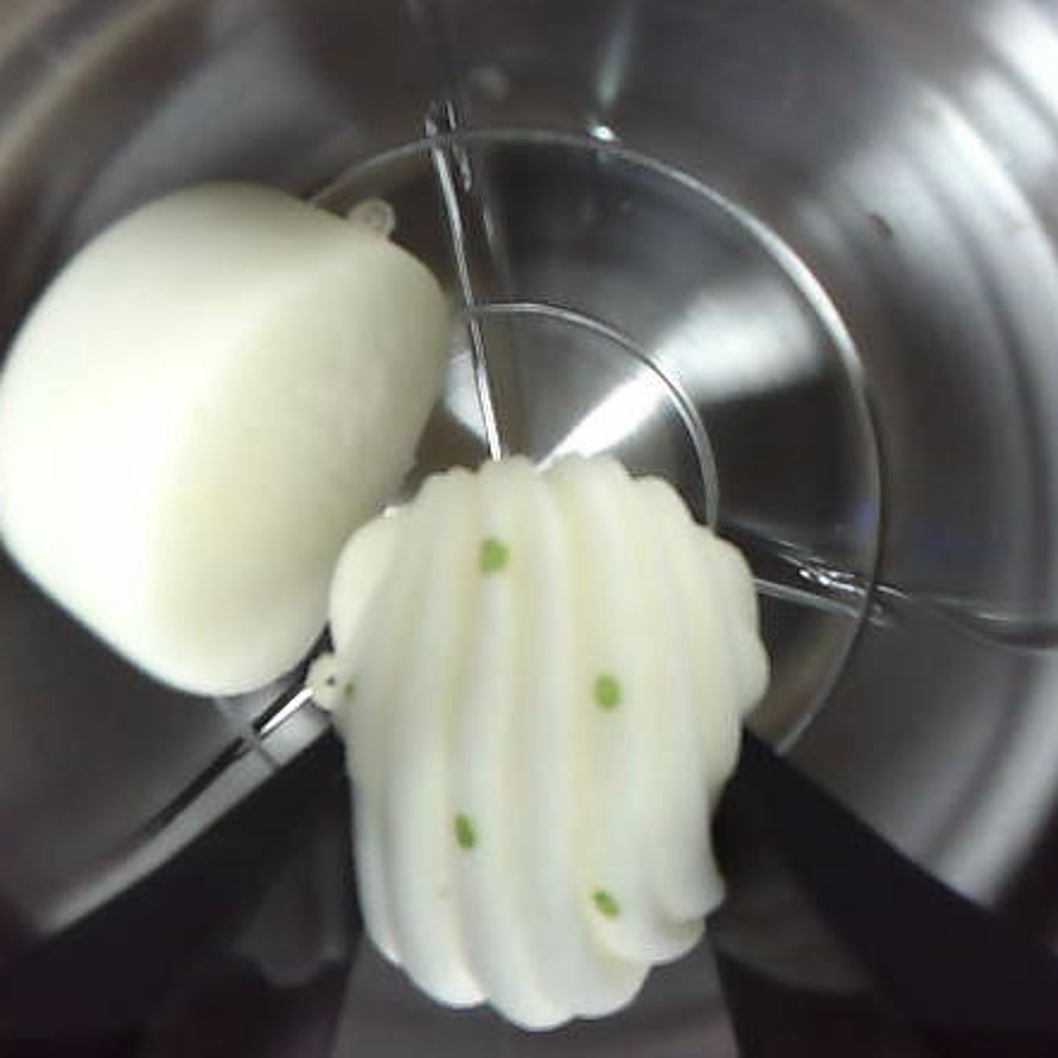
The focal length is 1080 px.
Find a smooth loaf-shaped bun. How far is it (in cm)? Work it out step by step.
Position in the image: (209, 424)
Endpoints: (89, 627), (319, 210)
Span in the image = √((319 - 89)² + (627 - 210)²) = 476 px
True span ≈ 5.2 cm
Distance = focal length × true span / span in the image = 1080 × 5.2 / 476 = 11.8 cm
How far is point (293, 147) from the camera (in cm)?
13.6
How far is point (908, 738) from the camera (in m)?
0.140
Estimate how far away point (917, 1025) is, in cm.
6.6
